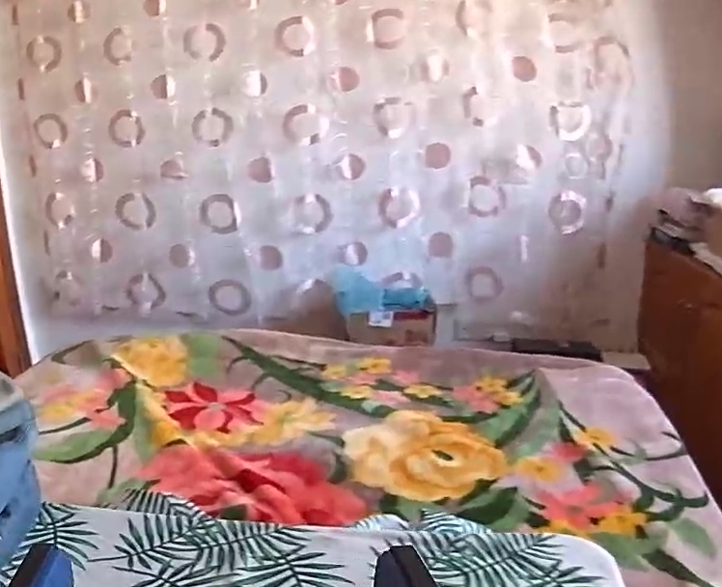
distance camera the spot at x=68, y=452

98 cm

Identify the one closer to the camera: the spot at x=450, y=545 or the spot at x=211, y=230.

the spot at x=450, y=545

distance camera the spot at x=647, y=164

195 cm

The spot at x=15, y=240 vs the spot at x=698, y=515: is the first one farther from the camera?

yes

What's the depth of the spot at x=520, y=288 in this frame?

208 cm

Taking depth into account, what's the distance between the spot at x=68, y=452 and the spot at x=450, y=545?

78 cm

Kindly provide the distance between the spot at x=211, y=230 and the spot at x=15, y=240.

82 cm

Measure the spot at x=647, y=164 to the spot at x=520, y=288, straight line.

66 cm

